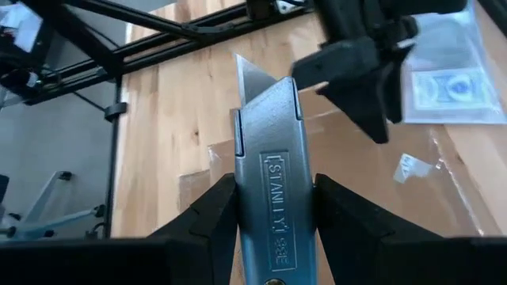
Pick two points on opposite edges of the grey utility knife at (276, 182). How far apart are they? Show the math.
True size: about 2.7 cm
Edges: (237, 186), (311, 180)
Size in pixels = sqrt((311 - 237)^2 + (186 - 180)^2) = 74 px
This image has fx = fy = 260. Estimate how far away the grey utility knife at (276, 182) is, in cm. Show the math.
Depth = focal length * true size / size in pixels = 260 * 2.7 / 74 = 9.5 cm
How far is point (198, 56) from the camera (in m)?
0.57
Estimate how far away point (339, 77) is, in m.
0.19
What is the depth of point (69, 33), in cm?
49.2
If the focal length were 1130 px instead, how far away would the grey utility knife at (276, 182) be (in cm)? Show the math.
Depth = focal length * true size / size in pixels = 1130 * 2.7 / 74 = 41.2 cm
